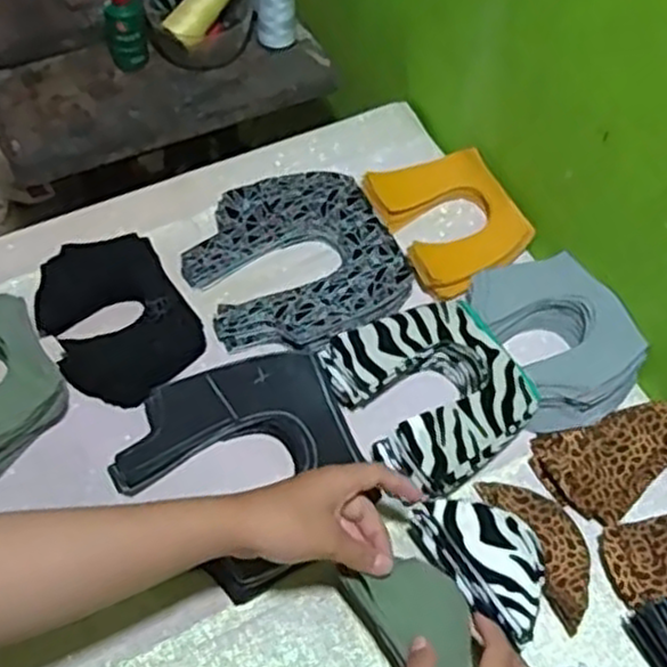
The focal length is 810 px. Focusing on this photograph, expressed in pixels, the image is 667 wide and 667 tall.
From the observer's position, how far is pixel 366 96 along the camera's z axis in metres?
0.964

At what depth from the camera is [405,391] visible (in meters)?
0.717

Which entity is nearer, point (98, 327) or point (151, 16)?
point (98, 327)

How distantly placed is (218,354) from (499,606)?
0.327 m

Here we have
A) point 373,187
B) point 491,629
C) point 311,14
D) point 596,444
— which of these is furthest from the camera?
point 311,14

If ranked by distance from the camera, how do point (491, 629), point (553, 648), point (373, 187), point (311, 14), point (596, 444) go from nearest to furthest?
1. point (491, 629)
2. point (553, 648)
3. point (596, 444)
4. point (373, 187)
5. point (311, 14)

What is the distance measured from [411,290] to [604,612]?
1.045ft

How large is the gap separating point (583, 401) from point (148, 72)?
0.624 m

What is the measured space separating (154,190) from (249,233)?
0.377ft

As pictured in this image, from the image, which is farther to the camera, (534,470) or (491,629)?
(534,470)

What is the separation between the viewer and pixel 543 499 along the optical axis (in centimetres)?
64.9

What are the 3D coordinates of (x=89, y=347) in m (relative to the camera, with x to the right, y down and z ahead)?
(-0.214, 0.012, 0.698)

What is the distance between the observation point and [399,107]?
89.4 cm

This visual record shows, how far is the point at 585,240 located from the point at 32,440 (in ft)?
1.682

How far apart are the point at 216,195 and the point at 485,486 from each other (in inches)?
15.31

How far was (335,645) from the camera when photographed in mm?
586

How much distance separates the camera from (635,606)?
60.5cm

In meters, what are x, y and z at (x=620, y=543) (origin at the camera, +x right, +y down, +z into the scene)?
(0.221, 0.162, 0.622)

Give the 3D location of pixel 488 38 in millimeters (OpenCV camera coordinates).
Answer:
(144, -275, 770)

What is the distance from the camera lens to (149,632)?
589 mm

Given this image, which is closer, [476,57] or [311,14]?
[476,57]

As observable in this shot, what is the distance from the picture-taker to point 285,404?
668mm

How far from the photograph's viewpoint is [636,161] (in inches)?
24.92
